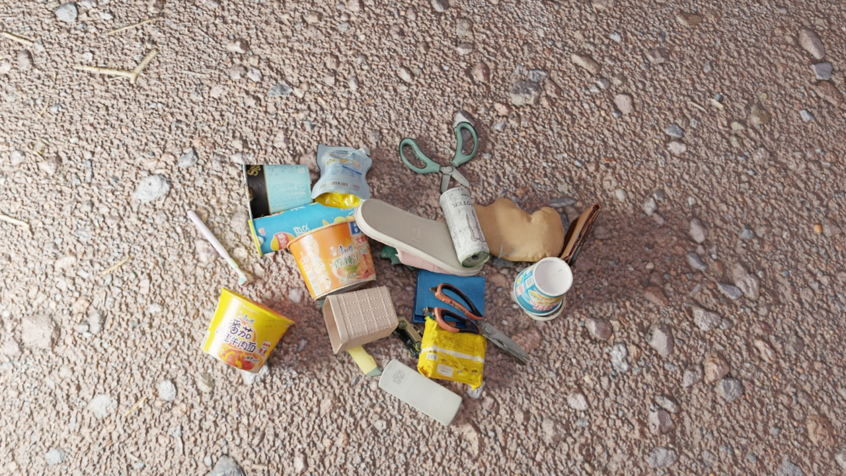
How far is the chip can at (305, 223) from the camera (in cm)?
114.1
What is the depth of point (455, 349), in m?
1.062
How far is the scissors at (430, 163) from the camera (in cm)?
124.0
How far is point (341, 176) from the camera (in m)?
1.143
